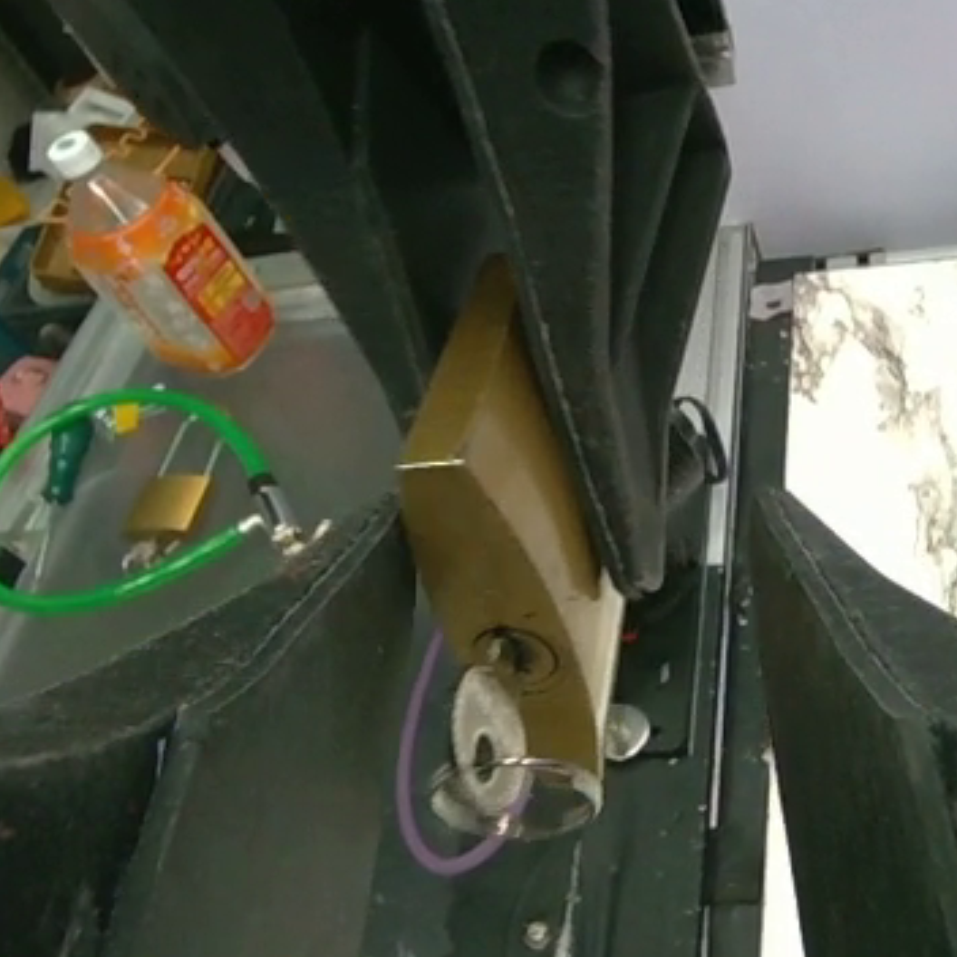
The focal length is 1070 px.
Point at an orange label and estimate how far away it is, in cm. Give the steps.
Position in the image: (156, 273)
Endpoints: (130, 223), (248, 359)
Apparent size = sqrt((248 - 130)^2 + (359 - 223)^2) = 180 px
Actual size: about 13.6 cm
Depth = focal length * actual size / apparent size = 1070 * 13.6 / 180 = 80.8 cm
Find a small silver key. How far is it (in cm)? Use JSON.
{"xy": [488, 751], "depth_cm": 14.7}
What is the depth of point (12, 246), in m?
2.213
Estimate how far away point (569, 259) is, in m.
0.139
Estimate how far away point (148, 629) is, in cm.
68.5
